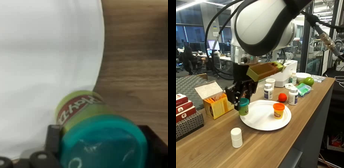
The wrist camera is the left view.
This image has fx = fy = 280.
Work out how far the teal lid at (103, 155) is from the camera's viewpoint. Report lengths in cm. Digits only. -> 15.2
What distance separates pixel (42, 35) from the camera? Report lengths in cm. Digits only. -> 21.8
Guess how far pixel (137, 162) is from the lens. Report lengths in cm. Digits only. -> 15.1
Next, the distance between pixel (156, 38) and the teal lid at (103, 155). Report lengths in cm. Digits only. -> 12.3
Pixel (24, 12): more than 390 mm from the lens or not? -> No.
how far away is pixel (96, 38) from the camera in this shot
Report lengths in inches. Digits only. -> 8.4
